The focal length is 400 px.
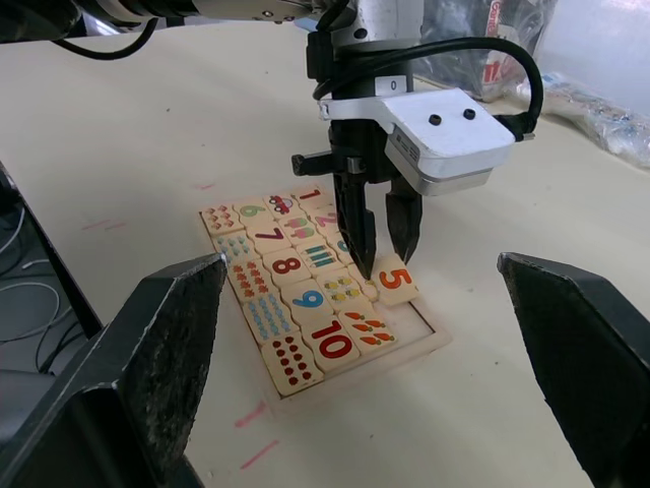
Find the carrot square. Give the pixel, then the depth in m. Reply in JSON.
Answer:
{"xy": [366, 327], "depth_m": 0.263}

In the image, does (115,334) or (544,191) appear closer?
(115,334)

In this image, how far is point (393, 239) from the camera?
30.4cm

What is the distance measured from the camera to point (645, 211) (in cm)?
40.9

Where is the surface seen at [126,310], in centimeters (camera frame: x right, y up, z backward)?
(-3.4, -1.2, -6.7)

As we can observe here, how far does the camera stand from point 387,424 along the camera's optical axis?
21.8 cm

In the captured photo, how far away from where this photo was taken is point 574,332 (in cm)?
7.2

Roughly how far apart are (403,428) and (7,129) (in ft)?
1.62

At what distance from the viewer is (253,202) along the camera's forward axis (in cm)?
35.5

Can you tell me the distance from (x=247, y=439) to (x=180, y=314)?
16.1 centimetres

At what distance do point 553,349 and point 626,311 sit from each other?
0.054ft

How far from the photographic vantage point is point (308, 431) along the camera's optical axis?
0.695 feet

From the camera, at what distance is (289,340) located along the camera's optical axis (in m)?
0.25

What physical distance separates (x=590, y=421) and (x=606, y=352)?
1.4cm

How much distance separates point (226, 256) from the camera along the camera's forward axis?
0.993 ft

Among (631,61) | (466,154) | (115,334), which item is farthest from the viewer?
(631,61)

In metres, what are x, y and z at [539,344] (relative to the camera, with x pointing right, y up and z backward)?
(0.046, -0.022, -0.084)

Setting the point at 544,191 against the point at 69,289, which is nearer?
the point at 69,289
